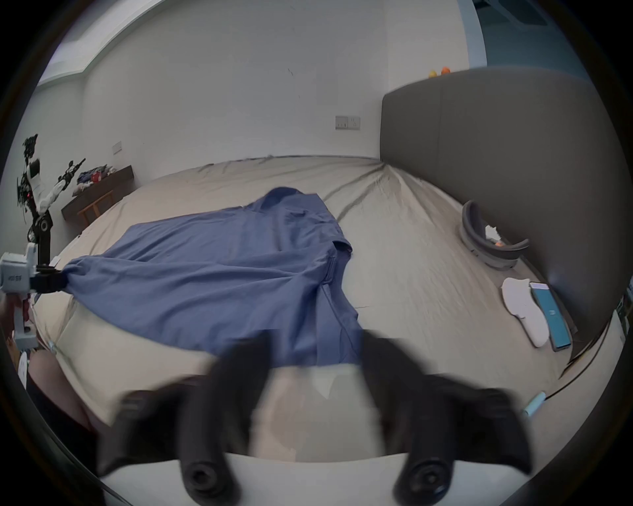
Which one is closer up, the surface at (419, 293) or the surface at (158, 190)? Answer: surface at (419, 293)
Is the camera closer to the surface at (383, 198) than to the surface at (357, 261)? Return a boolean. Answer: False
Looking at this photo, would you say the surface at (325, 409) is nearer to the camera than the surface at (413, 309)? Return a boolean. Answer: True
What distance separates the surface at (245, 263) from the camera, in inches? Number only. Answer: 10.8
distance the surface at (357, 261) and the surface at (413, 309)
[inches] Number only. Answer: 4.5
